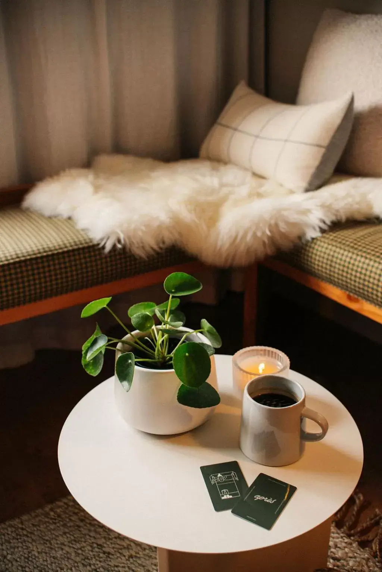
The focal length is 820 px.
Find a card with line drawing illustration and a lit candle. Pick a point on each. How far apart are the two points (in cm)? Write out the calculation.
Card with line drawing illustration: at (224, 484), depth ~ 99.7 cm
Lit candle: at (257, 365), depth ~ 116.5 cm
Offset across the image ~ 13.9 cm
Depth offset = 116.5 - 99.7 = 16.8 cm
Distance = sqrt(offset across the image**2 + depth offset**2) = sqrt(13.9**2 + 16.8**2) = 21.8 cm
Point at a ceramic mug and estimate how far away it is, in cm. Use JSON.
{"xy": [276, 423], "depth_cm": 100.1}
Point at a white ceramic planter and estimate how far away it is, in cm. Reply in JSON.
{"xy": [159, 398], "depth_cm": 104.0}
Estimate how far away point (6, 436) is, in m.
1.580
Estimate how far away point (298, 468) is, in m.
1.020
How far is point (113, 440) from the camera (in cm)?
107.3
